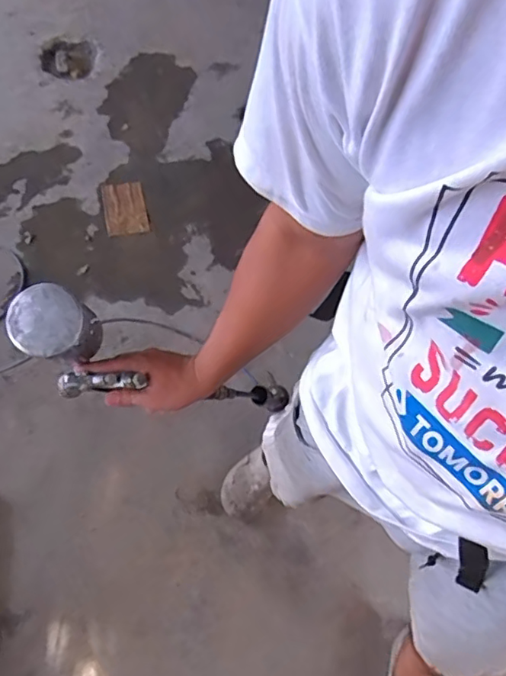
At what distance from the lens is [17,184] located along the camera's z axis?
6.160 ft

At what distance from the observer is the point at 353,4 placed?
22.9 cm

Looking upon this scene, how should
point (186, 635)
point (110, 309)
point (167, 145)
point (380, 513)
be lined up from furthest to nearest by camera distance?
1. point (167, 145)
2. point (110, 309)
3. point (186, 635)
4. point (380, 513)

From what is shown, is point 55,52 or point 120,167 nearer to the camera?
point 120,167

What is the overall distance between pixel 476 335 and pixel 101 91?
2260 mm

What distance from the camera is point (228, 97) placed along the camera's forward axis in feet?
7.149

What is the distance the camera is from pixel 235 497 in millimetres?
1306

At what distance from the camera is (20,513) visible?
51.75 inches

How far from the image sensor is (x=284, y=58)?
0.961ft

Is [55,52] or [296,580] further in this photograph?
[55,52]

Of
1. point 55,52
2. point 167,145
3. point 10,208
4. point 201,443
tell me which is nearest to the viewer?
point 201,443

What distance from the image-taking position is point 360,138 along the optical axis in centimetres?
26.7

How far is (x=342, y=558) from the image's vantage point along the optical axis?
1293 mm

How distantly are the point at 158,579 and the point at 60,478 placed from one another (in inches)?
14.19

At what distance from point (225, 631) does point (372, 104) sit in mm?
1249

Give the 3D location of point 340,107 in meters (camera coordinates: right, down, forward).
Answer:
(0.043, -0.113, 0.264)

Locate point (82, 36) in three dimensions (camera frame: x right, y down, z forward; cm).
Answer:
(-76.5, -135.3, 241.8)

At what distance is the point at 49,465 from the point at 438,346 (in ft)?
4.202

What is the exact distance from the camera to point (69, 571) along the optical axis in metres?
1.256

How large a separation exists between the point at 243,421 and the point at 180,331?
350 millimetres

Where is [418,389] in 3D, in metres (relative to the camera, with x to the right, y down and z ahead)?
(0.112, 0.035, 0.364)

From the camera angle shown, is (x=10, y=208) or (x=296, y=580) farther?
(x=10, y=208)

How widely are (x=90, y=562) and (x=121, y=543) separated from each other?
0.264 feet
